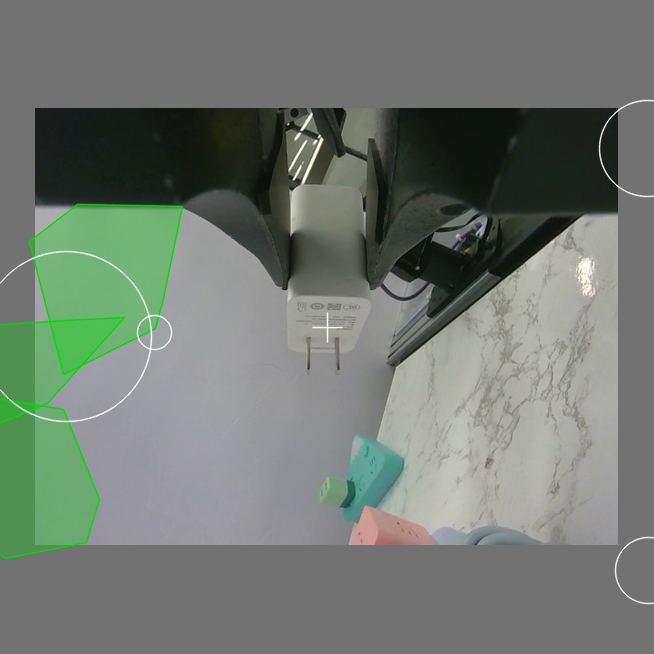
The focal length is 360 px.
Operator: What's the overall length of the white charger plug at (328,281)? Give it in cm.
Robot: 7.2 centimeters.
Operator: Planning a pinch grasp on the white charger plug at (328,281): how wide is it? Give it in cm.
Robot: 2.8 centimeters.
